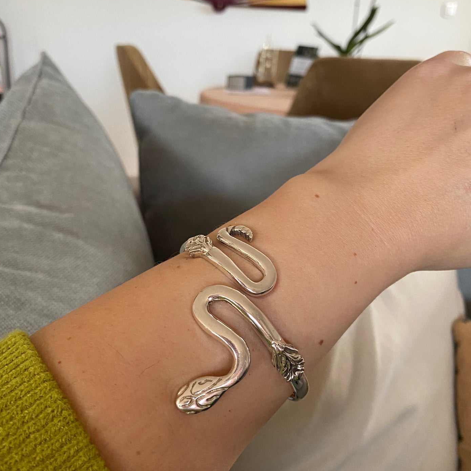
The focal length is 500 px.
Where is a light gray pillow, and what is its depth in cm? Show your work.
Position in the image: (217, 163)
Opposite edges: (142, 181), (352, 123)
Size in the image = sqrt((352 - 142)^2 + (181 - 123)^2) = 218 px
True size ≈ 33.0 cm
Distance = focal length * true size / size in the image = 500 * 33.0 / 218 = 75.7 cm
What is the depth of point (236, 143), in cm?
74.4
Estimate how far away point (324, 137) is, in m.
0.762
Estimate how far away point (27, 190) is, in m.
0.554
